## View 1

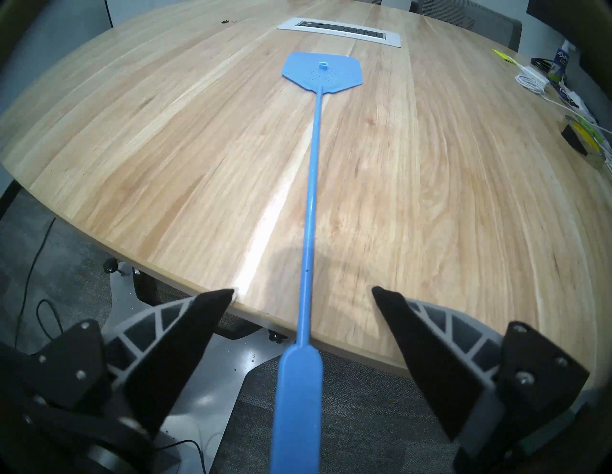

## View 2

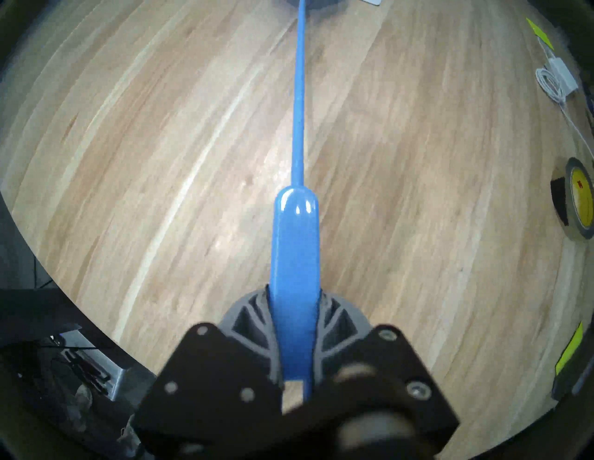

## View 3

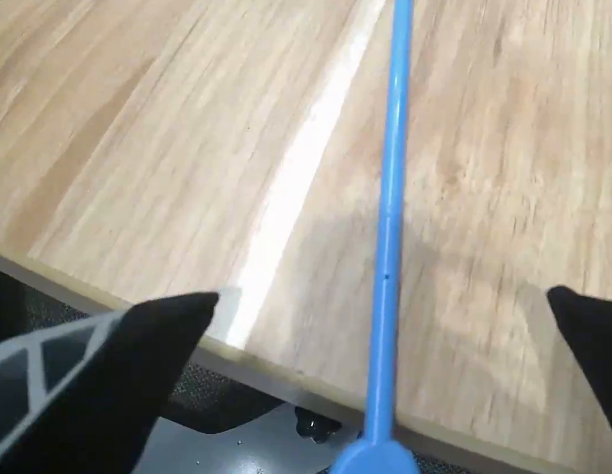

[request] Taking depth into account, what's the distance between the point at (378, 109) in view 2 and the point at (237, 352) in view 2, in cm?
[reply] Approx. 24.9cm
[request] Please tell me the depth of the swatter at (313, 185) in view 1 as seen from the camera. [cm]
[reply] Approx. 17.5cm
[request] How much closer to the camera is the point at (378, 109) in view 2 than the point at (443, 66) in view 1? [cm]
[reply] 12.5cm
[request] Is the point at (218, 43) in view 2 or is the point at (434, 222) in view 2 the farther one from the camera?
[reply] The point at (218, 43) in view 2
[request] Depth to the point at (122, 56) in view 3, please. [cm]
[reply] Approx. 19.7cm
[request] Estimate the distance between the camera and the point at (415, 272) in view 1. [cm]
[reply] Approx. 14.1cm
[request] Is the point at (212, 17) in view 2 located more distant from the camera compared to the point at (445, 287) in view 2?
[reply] Yep
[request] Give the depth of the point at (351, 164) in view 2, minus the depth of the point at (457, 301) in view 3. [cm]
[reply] 6.7cm
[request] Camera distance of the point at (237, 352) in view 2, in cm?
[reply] Approx. 6.8cm
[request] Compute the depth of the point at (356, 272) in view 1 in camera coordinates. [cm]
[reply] Approx. 14.0cm
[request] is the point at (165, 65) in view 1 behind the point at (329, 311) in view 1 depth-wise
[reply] Yep
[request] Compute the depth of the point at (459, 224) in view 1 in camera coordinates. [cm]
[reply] Approx. 16.3cm
